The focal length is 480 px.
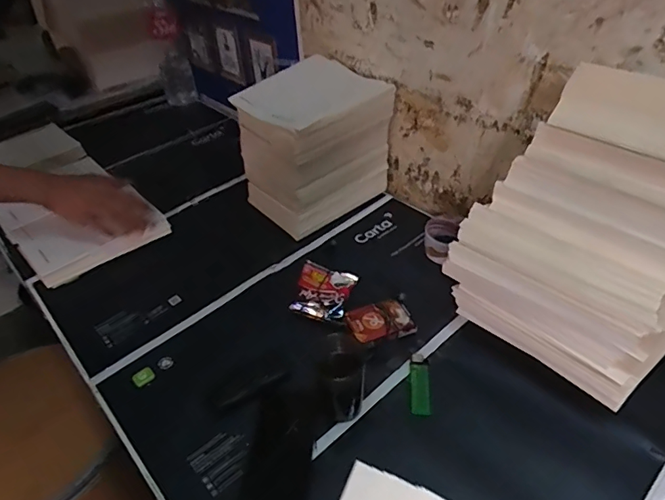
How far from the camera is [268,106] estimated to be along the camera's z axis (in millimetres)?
798

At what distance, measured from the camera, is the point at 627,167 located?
1.551 ft

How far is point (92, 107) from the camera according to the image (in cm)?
139.4

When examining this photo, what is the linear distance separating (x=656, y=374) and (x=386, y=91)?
56.6 cm

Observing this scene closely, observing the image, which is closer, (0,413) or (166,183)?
(0,413)

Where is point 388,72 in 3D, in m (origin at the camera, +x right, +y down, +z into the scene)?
(0.097, -0.305, 0.822)

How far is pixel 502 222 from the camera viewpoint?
0.563 m

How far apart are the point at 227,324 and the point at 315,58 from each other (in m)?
0.515

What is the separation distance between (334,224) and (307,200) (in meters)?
0.073

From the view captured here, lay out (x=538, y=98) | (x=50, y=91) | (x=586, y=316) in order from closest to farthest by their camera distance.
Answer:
(x=586, y=316)
(x=538, y=98)
(x=50, y=91)

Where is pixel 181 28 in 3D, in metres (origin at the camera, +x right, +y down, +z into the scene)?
(-0.383, -0.562, 1.211)

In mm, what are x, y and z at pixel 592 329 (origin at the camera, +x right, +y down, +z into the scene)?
(274, 84, 503)

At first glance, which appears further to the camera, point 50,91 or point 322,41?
point 50,91

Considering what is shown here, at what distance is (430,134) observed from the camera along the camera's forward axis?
82.0 cm

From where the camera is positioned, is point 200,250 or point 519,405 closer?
point 519,405

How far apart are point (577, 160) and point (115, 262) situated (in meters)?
0.791

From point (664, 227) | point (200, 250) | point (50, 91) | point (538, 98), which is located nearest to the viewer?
point (664, 227)

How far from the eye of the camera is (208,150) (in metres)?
1.388

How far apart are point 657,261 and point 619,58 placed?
248mm

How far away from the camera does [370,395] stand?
60.7cm

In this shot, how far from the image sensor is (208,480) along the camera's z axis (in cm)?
54.3

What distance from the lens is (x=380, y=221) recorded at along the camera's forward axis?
874mm

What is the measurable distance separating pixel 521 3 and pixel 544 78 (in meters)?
0.098
